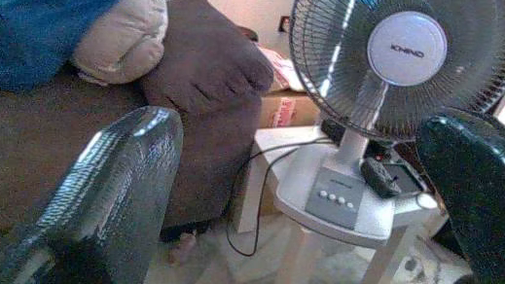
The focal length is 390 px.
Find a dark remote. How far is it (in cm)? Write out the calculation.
Pixel: (380, 180)
Opposite edges: (364, 160), (393, 197)
Size in the image = √((393 − 364)² + (197 − 160)²) = 47 px
Actual size ≈ 9.5 cm
Distance from the camera = focal length × actual size ÷ size in the image = 390 × 9.5 ÷ 47 = 78.8 cm
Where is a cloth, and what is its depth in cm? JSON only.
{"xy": [30, 23], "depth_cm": 72.6}
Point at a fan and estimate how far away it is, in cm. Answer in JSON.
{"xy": [411, 19], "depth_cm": 53.6}
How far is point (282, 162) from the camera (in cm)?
92.2
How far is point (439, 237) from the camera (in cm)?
126.1
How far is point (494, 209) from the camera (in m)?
0.07
